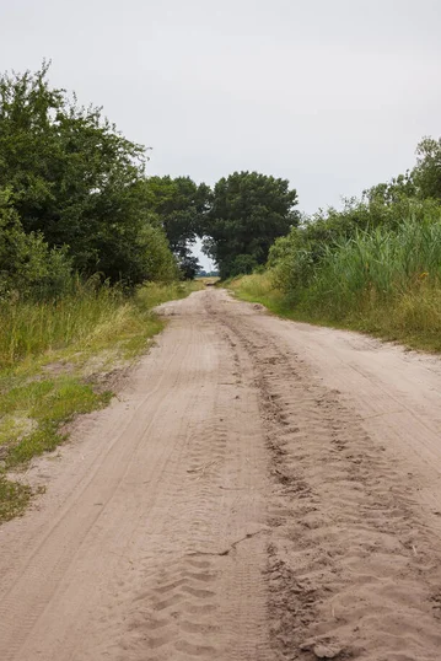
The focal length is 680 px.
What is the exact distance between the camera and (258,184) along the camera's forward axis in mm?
73854

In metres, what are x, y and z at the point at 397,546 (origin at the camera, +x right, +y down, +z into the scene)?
(0.91, 1.11, 3.51)

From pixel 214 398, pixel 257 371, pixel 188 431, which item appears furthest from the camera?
pixel 257 371

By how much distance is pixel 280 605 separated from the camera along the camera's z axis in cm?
304

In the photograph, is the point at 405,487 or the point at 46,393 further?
the point at 46,393

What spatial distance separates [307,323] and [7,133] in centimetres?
937

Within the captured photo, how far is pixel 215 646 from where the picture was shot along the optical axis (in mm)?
2721

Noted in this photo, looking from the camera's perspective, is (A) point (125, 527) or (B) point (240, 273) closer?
(A) point (125, 527)

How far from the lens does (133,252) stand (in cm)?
2221

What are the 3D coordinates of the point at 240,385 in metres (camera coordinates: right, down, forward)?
(0.24, 0.67, 8.34)

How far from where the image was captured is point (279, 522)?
396 cm

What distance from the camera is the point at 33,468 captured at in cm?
544

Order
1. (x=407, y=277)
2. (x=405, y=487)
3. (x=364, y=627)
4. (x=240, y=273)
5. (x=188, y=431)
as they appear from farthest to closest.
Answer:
(x=240, y=273) > (x=407, y=277) > (x=188, y=431) > (x=405, y=487) > (x=364, y=627)

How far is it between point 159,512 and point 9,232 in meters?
12.2

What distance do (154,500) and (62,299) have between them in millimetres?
12461

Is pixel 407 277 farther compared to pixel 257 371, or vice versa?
pixel 407 277

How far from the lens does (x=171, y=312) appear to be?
2461 cm

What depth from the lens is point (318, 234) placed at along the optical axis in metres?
22.8

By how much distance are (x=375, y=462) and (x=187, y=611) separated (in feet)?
7.70

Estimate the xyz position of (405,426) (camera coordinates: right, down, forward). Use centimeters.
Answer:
(162, 84, 597)

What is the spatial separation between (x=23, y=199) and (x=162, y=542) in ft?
48.6

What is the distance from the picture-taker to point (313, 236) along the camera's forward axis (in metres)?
22.9

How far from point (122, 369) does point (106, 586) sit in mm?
6990
